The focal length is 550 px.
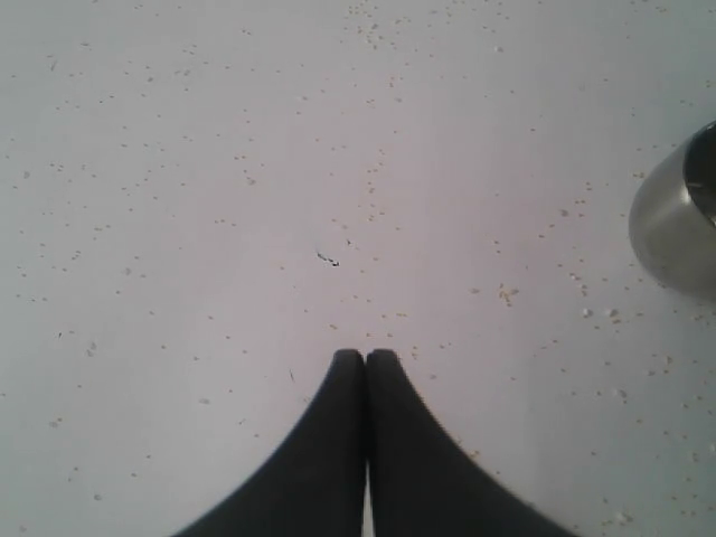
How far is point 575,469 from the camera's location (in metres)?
0.281

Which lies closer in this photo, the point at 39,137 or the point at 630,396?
the point at 630,396

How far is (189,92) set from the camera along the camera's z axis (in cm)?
39.8

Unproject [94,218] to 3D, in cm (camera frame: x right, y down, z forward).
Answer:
(-17.3, -1.7, 36.8)

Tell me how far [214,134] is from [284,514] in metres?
0.349

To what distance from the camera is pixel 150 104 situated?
0.398 m

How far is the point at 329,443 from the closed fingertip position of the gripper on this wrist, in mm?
40

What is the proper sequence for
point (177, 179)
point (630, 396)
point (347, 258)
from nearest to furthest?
point (630, 396) → point (347, 258) → point (177, 179)

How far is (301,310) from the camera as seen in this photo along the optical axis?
0.328 meters

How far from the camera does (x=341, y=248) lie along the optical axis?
0.340 meters

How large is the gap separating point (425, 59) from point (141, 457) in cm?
30.7

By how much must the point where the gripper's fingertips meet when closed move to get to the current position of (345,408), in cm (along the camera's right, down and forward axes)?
(-0.3, -0.5, -3.0)

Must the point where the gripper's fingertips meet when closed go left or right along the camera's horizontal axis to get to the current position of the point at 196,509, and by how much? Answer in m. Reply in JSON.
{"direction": "left", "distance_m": 0.086}

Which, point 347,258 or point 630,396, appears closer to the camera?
point 630,396

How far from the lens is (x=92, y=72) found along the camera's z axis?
0.415m

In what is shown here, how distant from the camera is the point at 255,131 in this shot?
14.95 inches

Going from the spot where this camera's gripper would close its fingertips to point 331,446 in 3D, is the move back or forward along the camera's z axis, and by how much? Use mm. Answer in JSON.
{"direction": "back", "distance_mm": 41}

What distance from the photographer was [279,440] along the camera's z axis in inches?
11.92

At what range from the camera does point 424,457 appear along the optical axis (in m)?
0.076

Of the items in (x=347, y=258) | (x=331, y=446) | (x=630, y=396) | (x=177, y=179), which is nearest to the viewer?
(x=331, y=446)

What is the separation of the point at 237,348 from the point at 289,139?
144mm

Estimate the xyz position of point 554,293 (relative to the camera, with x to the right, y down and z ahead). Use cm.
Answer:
(11.3, 2.8, 31.5)

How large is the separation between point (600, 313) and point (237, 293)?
0.689 ft

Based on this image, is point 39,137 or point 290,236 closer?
point 290,236

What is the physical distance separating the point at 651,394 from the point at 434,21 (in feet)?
0.908

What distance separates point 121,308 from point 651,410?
1.003 feet

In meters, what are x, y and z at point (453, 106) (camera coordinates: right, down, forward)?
(0.065, -0.091, 0.368)
